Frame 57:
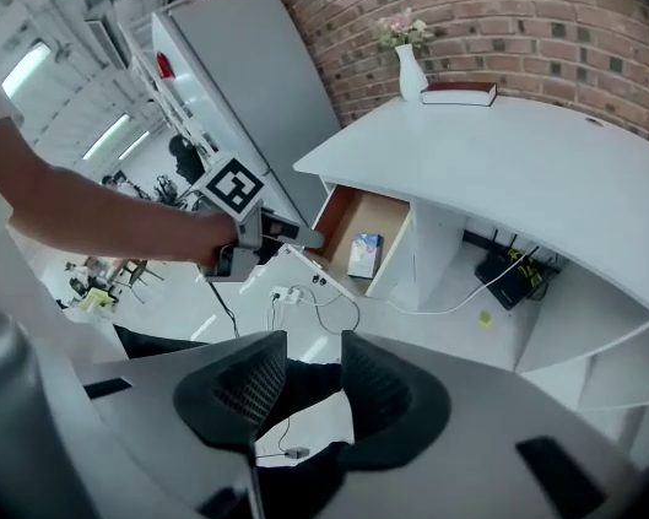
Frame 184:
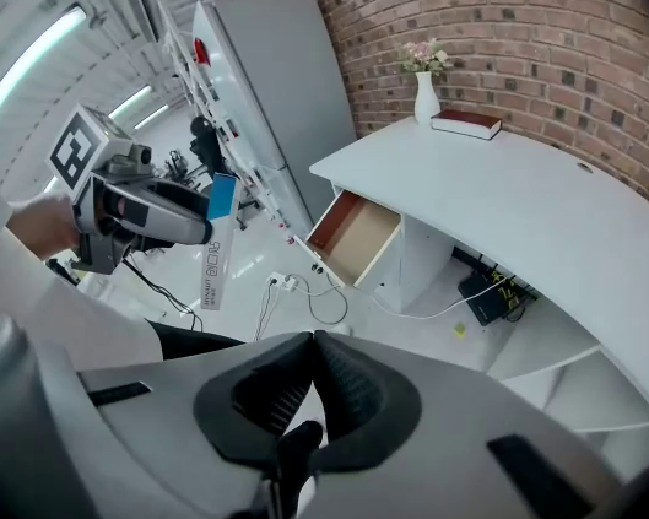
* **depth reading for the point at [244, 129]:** 895 mm
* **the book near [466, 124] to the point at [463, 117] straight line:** 76 mm
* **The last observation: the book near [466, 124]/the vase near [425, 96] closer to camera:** the book
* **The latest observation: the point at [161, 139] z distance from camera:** 3934 mm
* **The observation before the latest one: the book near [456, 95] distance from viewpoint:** 374 mm
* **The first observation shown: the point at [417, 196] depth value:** 276 mm
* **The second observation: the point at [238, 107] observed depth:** 725 mm
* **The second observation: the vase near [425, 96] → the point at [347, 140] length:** 577 mm
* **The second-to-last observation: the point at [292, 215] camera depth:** 1026 mm
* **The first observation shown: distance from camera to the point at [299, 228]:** 257 mm
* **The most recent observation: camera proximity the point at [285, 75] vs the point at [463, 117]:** the point at [463, 117]
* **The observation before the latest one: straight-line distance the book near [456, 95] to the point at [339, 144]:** 418 mm
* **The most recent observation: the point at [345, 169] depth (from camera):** 546 mm
